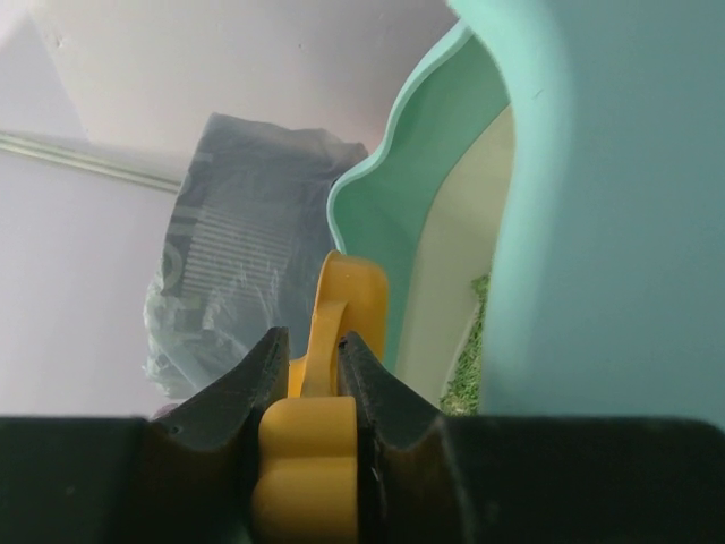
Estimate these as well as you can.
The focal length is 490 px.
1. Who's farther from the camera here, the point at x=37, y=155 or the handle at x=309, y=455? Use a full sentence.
Of the point at x=37, y=155 and the handle at x=309, y=455, the camera is farther from the point at x=37, y=155.
